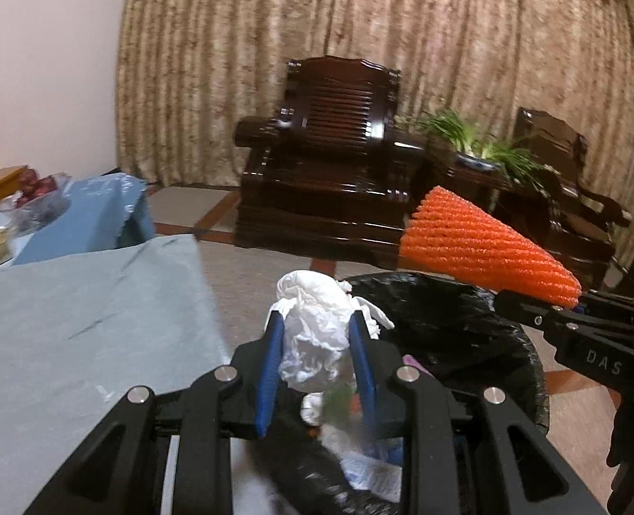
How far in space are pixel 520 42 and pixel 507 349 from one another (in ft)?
7.342

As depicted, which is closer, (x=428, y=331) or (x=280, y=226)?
(x=428, y=331)

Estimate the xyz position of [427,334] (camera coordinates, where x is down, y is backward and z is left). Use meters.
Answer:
(0.115, -0.400, -0.163)

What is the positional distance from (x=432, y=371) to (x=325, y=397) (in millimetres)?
170

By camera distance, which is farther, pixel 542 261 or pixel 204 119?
pixel 204 119

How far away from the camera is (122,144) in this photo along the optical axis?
1994 millimetres

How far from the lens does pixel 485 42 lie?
4.328 feet

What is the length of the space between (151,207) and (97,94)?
1.155 metres

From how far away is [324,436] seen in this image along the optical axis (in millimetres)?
292

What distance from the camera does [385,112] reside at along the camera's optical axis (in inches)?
61.51

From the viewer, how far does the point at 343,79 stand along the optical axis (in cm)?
154.2

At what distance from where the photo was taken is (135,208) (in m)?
0.895

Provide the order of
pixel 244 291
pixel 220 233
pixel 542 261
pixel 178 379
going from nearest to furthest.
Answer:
pixel 542 261 < pixel 178 379 < pixel 244 291 < pixel 220 233

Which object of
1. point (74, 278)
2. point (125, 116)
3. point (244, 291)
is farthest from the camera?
point (125, 116)

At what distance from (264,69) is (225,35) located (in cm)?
43.7

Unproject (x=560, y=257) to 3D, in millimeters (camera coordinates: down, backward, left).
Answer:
(14, -1276, -1438)

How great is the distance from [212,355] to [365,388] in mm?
247

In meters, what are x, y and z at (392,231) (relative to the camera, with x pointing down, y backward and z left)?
(-0.116, -1.276, -0.338)

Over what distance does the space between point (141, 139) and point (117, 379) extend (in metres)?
2.407

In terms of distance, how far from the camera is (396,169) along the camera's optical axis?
1.228 metres

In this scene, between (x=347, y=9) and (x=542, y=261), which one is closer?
(x=542, y=261)

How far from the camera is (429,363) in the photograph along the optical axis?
396 mm

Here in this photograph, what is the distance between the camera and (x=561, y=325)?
4.10 inches
